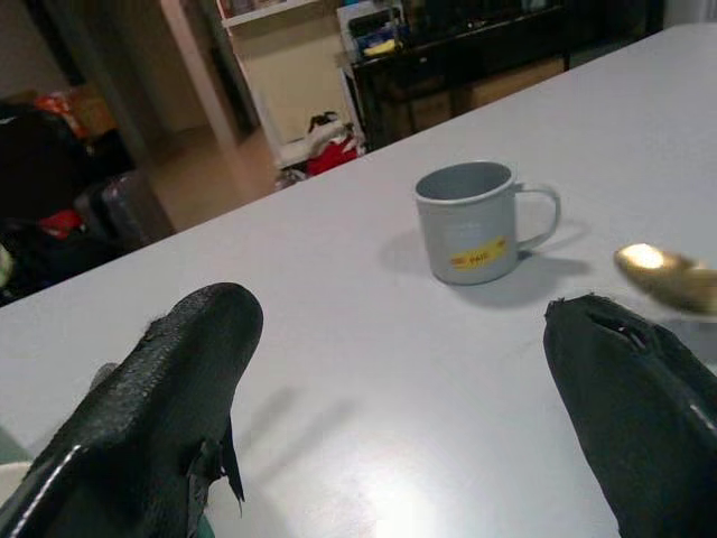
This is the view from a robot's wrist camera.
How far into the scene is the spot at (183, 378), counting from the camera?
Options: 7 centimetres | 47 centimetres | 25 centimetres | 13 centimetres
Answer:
7 centimetres
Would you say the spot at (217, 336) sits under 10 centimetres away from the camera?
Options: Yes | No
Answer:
Yes
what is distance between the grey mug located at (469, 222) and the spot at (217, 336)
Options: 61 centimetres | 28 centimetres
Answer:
28 centimetres
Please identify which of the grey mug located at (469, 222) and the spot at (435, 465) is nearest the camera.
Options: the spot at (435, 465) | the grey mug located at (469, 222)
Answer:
the spot at (435, 465)
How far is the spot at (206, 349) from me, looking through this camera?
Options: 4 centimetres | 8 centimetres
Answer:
8 centimetres
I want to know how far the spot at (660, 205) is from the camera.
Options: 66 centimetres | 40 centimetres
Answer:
40 centimetres
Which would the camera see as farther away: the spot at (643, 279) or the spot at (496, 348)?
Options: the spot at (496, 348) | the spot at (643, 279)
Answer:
the spot at (496, 348)
